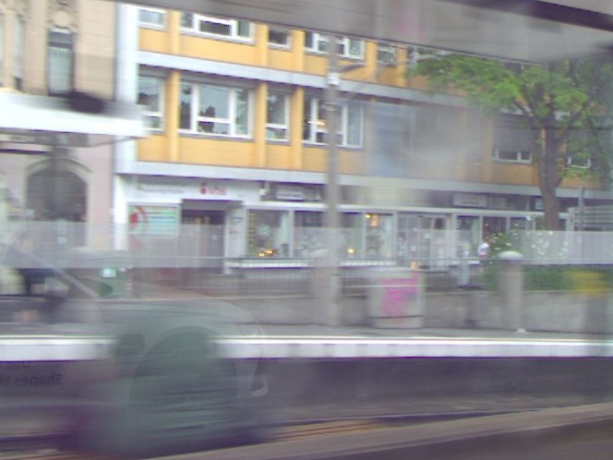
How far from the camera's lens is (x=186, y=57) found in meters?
29.9

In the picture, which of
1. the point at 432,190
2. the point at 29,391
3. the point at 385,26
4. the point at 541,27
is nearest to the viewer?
the point at 432,190

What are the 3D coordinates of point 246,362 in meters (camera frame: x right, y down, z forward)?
(-0.23, 0.48, 3.45)

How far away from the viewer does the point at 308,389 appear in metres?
14.1

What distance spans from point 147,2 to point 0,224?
2318 mm

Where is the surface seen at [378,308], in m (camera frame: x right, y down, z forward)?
(1.33, 1.41, 16.92)

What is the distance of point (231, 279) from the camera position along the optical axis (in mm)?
3436

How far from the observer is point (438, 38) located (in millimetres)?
5543

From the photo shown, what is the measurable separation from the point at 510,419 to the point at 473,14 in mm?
9961

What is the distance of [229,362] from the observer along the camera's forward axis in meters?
3.51

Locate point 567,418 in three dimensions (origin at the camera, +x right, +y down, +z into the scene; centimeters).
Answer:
(387, 271, 1370)

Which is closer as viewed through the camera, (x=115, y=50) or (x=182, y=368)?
(x=182, y=368)

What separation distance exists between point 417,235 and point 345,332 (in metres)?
10.6

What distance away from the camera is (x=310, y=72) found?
33233 mm

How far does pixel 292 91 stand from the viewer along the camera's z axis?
109 feet

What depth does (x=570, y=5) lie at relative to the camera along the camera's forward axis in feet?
14.2

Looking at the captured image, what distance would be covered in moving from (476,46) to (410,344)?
8.93 metres

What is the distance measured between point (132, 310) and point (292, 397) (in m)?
10.7

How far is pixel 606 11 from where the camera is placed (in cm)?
485

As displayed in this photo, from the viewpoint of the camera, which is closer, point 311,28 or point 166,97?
point 311,28

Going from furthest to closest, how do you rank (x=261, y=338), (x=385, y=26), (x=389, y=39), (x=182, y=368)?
(x=261, y=338) → (x=389, y=39) → (x=385, y=26) → (x=182, y=368)

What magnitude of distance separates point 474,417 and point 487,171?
27.4 meters

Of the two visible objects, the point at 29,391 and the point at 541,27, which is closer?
the point at 541,27
